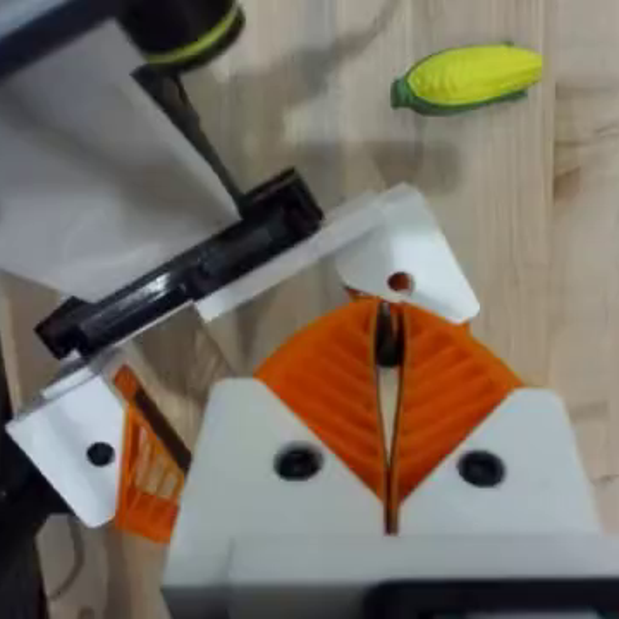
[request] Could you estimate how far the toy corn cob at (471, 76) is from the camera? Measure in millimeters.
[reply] 364 millimeters
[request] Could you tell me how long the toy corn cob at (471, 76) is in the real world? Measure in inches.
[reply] 3.6 inches
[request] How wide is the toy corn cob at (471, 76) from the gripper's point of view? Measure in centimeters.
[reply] 3.5 centimeters
